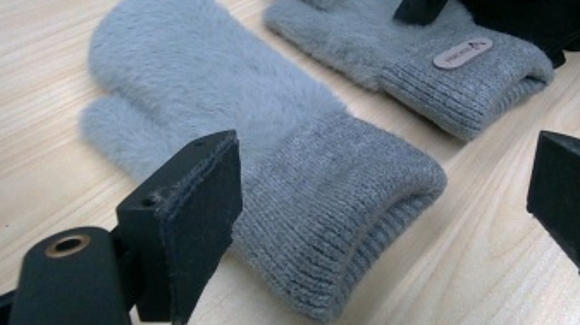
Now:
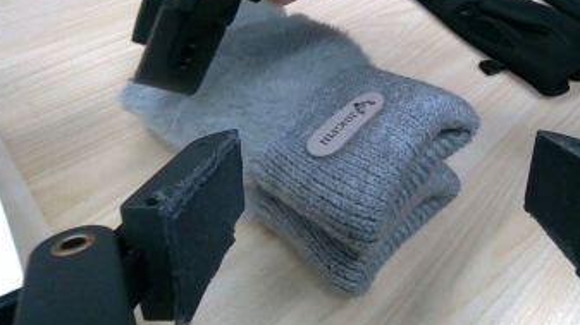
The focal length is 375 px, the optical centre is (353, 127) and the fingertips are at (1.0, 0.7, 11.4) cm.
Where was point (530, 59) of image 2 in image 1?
[521, 30]
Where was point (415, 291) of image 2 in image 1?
[399, 310]
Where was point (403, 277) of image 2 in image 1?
[385, 293]
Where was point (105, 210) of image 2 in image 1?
[30, 236]
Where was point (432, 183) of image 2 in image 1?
[411, 177]
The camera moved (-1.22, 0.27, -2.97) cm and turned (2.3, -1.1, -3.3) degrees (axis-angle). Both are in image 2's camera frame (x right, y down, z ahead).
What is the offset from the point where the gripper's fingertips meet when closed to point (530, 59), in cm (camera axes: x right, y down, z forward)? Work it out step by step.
Match in image 1: (521, 30)
Lens distortion: small
Corrected for the turn = (521, 30) rotated by (-2.3, 1.1, 3.3) degrees = (533, 55)
Shift in y = 55 - 59 = -4 px, too small to triangulate
Estimated depth ~ 27.8 cm
Right of the camera ~ 13.3 cm
Down from the camera ~ -5.1 cm
From the fingertips = (right, down, depth) - fingertips = (13.3, -5.1, 27.8) - (1.0, 0.7, 11.4) = (12.3, -5.8, 16.4) cm
Would the fingertips close on that exact spot? no
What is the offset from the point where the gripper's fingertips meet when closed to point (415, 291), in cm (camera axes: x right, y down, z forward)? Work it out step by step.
Match in image 1: (399, 310)
Lens distortion: small
Corrected for the turn = (399, 310) rotated by (-2.3, 1.1, 3.3) degrees = (396, 332)
Shift in y = 332 - 291 = 41 px
Pixels from centre = 332 - 127 = 205 px
Depth = (focal length * move down - pixels from centre * move ahead) / shift = (375 * 0.27 - 205 * (-2.97)) / 41 = (101.25 - (-608.85)) / 41 = 710.1 / 41 = 17.3 cm
Right of the camera = (x - centre x) * depth / focal length = (415 - 353) * 17.3 / 375 = 2.9 cm
Down from the camera = (y - centre y) * depth / focal length = (291 - 127) * 17.3 / 375 = 7.6 cm
From the fingertips = (right, down, depth) - fingertips = (2.9, 7.6, 17.3) - (1.0, 0.7, 11.4) = (1.9, 6.9, 5.9) cm
Would the fingertips close on that exact spot? no
